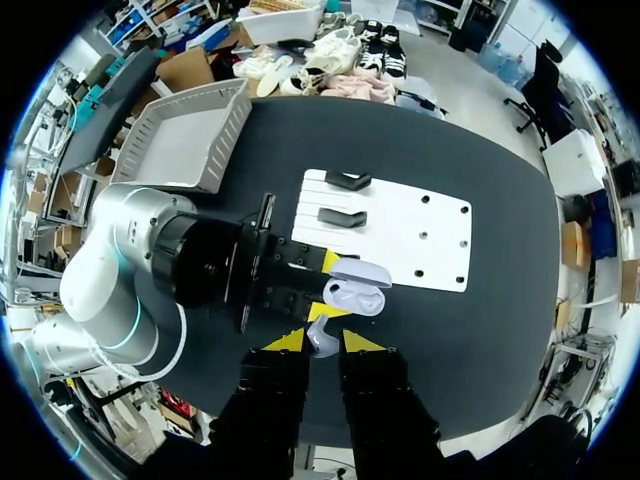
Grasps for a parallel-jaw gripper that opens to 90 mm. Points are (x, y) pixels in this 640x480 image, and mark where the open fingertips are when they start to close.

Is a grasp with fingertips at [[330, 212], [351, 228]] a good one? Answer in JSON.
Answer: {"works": false, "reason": "too_narrow"}

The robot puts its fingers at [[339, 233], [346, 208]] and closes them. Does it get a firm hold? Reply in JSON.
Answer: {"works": true}

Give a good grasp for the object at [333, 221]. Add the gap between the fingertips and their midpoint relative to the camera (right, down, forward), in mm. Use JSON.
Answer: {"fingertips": [[339, 234], [343, 207]], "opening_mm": 42, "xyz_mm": [25, -45, 309]}

